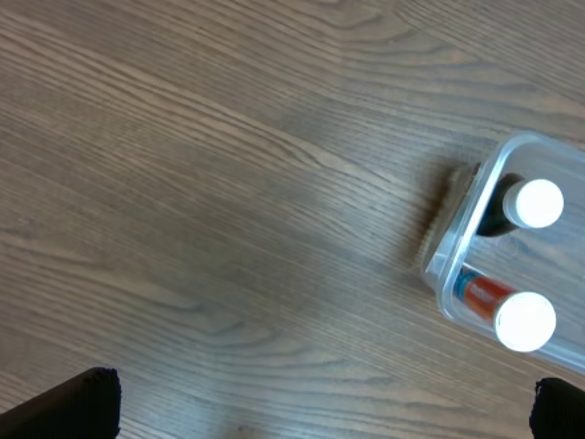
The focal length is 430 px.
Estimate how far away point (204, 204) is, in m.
0.363
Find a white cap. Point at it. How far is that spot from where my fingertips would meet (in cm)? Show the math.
Where the fingertips would meet: at (320, 393), depth ≈ 9.5 cm
White cap: at (533, 201), depth ≈ 25.8 cm
Ahead = object depth - fingertip depth = 25.8 - 9.5 = 16.3 cm
Right of the fingertips ≈ 12.6 cm
Down from the fingertips ≈ -5.7 cm
Distance = √(ahead² + right² + down²) = √(16.3² + 12.6² + (-5.7)²) = 21.4 cm
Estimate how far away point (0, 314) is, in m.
0.362
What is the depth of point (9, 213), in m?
0.355
